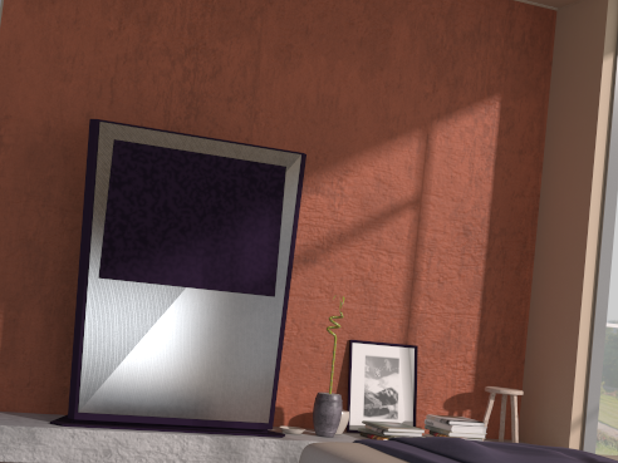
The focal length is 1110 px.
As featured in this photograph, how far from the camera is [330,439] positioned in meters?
6.21

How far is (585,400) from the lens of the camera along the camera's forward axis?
670cm

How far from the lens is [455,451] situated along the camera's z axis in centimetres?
339

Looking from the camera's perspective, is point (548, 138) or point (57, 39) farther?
point (548, 138)

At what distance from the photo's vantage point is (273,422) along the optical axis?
6.13 metres

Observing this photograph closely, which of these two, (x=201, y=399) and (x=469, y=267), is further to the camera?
(x=469, y=267)

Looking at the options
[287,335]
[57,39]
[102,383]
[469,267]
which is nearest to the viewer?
[102,383]

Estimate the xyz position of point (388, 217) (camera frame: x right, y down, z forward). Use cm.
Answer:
(50, -9, 690)

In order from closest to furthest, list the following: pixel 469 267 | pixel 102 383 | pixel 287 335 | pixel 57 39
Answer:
pixel 102 383
pixel 57 39
pixel 287 335
pixel 469 267

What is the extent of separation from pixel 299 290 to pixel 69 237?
138cm

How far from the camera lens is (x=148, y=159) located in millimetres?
5963

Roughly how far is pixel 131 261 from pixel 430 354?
6.91 feet

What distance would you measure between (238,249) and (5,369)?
1.39m

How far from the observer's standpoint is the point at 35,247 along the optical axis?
614 cm

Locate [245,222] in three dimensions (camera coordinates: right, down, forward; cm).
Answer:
(-34, -5, 613)

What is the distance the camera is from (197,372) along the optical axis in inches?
235

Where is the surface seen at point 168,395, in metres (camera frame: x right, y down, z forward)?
(-0.73, 0.86, 5.89)

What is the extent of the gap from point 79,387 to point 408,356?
6.98 feet

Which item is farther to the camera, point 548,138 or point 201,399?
point 548,138

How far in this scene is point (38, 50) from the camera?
6.17 metres

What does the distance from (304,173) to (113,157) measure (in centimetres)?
128

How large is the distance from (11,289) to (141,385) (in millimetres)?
910

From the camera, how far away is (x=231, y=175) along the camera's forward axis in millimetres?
6126
